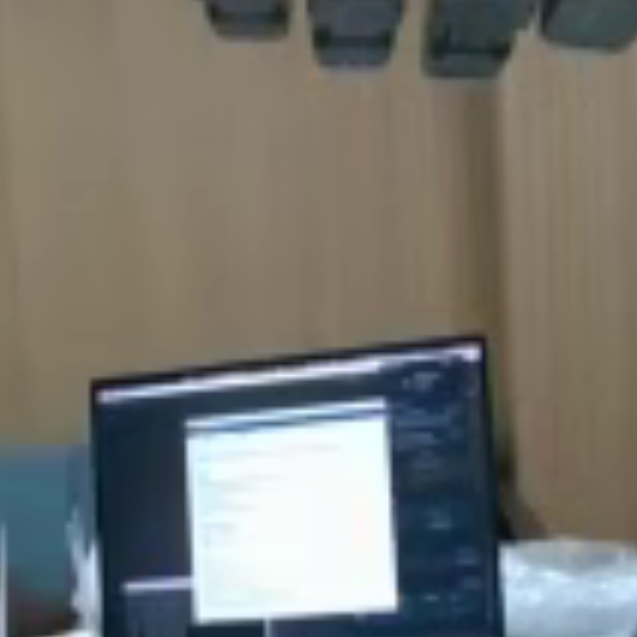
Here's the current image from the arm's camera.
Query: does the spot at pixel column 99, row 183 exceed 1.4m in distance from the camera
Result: yes
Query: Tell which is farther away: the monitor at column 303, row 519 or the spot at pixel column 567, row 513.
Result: spot at pixel column 567, row 513
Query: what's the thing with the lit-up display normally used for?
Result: it's used for showing windows, text and images from a computer.
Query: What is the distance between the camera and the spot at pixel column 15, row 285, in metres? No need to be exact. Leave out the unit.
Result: 2.9
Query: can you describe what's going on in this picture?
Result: a screen with a bright white window open on a dark background stands in front of a tan, wood-like wall. dark gripper fingers poke in along the top edge, and there's something shiny and whitish at the lower right. the whole image is pretty blurry.
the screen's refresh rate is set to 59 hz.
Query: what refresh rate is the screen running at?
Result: 59 hz
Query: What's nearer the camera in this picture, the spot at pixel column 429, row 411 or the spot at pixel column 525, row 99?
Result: spot at pixel column 429, row 411
